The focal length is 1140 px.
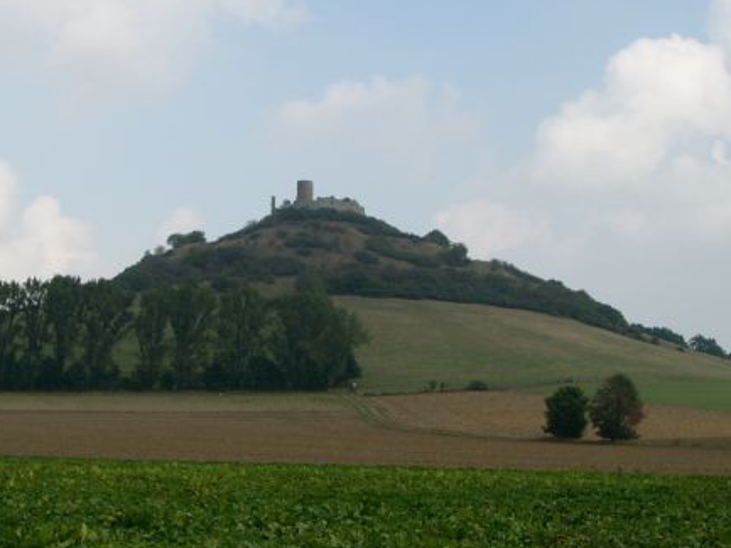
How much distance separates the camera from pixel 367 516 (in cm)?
2184

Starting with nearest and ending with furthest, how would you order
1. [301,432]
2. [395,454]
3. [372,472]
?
1. [372,472]
2. [395,454]
3. [301,432]

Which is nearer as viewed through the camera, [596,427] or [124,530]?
[124,530]

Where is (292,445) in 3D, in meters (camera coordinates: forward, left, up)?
(63.17, 4.02, -9.42)

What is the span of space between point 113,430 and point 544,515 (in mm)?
53417

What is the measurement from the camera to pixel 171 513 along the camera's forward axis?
20.5 m

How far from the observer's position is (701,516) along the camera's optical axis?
23382 mm

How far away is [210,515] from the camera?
2069cm

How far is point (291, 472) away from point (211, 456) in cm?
2079

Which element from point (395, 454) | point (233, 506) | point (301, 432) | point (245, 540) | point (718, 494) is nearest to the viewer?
point (245, 540)

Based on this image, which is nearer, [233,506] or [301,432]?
[233,506]

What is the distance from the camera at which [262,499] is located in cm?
2389

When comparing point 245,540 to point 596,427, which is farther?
point 596,427

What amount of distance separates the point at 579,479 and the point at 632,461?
24.9 m

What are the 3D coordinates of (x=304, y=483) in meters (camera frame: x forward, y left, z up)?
(29.36, 1.57, -5.31)

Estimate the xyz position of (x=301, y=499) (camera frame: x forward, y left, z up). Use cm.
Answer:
(2462, 138, -480)

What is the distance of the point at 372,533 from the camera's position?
19.0 m

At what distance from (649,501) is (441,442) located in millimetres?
43041

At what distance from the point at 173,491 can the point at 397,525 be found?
21.8 feet

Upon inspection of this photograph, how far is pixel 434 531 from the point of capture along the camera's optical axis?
19571mm

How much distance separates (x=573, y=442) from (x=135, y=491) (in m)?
54.1

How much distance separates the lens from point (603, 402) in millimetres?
77415

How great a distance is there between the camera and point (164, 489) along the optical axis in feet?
83.2
